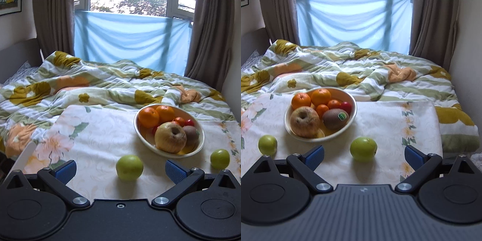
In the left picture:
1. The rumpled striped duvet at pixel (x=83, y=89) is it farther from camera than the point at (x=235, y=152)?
yes
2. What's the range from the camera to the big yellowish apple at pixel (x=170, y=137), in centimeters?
about 26.3 cm
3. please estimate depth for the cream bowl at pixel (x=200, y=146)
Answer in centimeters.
about 28.6 cm
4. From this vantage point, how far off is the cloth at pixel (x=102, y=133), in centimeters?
about 35.2 cm
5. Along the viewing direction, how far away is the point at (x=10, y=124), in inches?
about 24.5 in
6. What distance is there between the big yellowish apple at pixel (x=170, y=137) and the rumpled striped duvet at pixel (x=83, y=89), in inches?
about 26.5 in
